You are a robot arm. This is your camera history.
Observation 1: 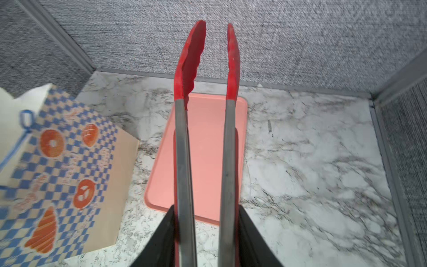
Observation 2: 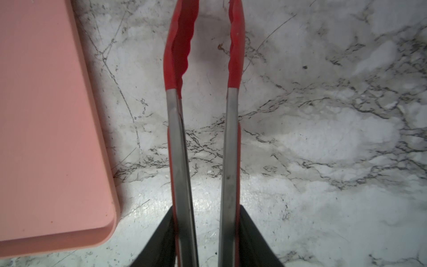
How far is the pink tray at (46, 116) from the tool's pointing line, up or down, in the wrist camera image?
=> up by 3.2 centimeters
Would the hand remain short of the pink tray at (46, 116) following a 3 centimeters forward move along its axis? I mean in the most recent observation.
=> yes
